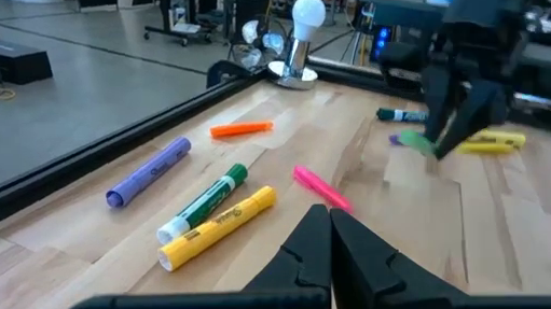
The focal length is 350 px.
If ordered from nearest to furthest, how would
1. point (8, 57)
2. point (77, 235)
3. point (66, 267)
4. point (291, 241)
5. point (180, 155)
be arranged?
point (291, 241) → point (66, 267) → point (77, 235) → point (180, 155) → point (8, 57)

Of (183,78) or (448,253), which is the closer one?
(448,253)

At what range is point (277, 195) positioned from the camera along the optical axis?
343mm

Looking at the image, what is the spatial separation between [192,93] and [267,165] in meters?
2.445

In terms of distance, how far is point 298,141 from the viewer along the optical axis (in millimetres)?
449

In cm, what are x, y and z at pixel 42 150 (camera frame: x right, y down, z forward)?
(-118.9, -2.1, 186.5)

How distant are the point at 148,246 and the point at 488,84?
0.309 m

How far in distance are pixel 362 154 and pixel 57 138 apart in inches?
79.29

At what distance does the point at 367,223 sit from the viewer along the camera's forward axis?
31.5 centimetres

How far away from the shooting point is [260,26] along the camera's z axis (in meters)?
3.221

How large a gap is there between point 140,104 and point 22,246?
92.49 inches

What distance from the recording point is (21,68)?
260.9cm

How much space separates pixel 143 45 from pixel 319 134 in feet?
12.308

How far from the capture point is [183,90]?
9.000 feet

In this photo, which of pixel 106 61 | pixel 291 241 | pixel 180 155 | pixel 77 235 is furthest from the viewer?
pixel 106 61

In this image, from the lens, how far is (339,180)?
37.5 cm

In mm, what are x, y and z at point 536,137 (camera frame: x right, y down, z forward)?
(420, -28, 528)

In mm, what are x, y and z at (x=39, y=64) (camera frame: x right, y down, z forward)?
(-1751, -673, 2721)

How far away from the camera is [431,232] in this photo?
31.0 cm

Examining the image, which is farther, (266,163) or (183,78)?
(183,78)

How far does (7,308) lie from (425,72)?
369 millimetres

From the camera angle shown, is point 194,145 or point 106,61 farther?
point 106,61

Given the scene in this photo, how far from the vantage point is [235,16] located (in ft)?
11.902
